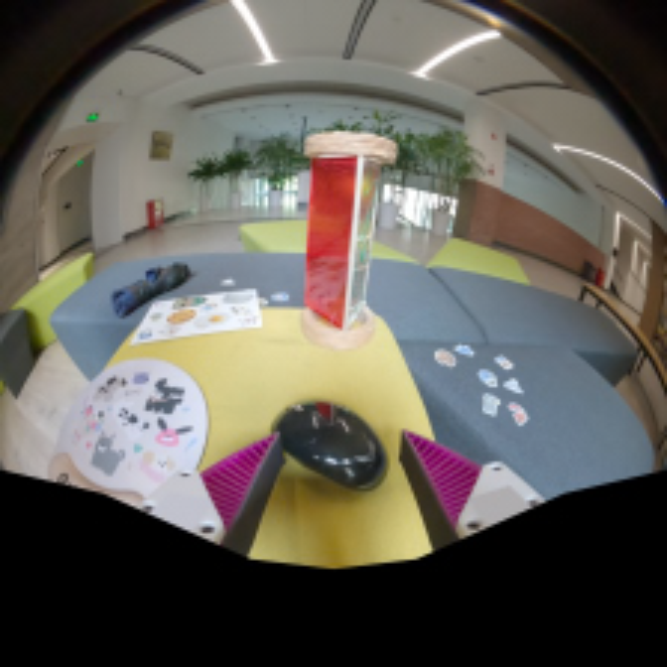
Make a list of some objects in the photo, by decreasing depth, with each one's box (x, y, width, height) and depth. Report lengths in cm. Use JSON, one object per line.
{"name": "green potted plant", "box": [253, 134, 54, 74], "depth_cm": 504.2}
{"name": "green potted plant", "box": [220, 149, 33, 59], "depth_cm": 484.6}
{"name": "green potted plant", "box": [188, 155, 32, 56], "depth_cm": 480.8}
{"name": "red fire extinguisher box", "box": [146, 200, 18, 29], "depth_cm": 376.4}
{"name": "green potted plant", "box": [420, 128, 62, 107], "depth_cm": 308.5}
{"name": "lime green bench", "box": [426, 238, 104, 48], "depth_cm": 114.7}
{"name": "lime green bench", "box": [238, 220, 179, 42], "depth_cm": 105.1}
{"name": "small sticker", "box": [435, 348, 21, 18], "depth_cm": 41.0}
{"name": "white sticker sheet", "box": [131, 289, 131, 56], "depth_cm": 39.1}
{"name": "small sticker", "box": [476, 369, 21, 18], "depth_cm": 36.6}
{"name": "small sticker", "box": [482, 393, 18, 24], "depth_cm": 31.4}

